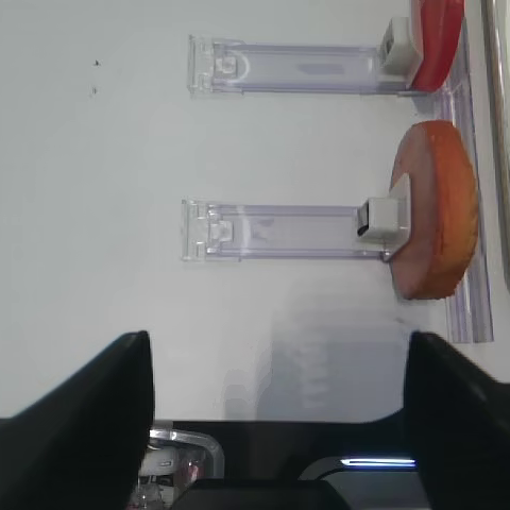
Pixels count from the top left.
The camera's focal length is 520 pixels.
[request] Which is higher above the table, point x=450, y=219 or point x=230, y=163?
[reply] Point x=450, y=219
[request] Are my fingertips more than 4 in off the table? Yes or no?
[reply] Yes
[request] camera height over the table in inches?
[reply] 12.6 in
